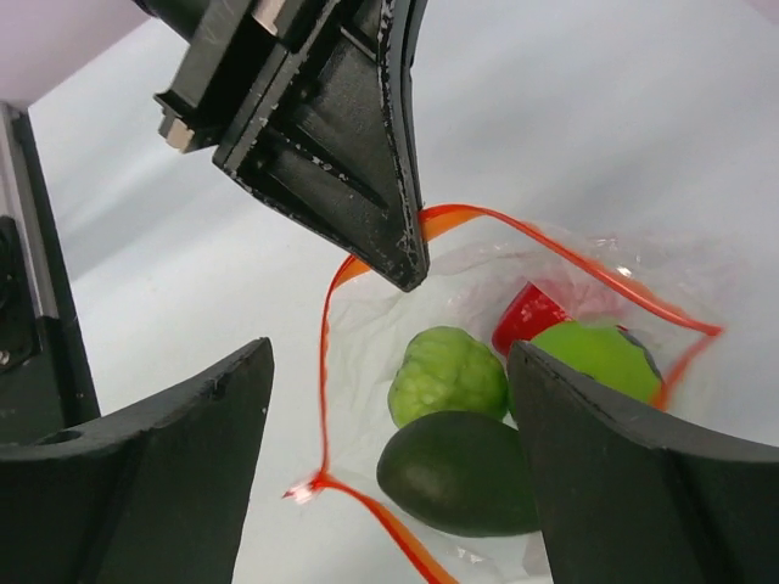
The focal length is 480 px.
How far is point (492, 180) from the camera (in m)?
0.42
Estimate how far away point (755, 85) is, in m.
0.38
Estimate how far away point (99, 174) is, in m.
0.57
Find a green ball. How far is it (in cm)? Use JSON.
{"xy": [601, 353], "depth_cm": 26.3}
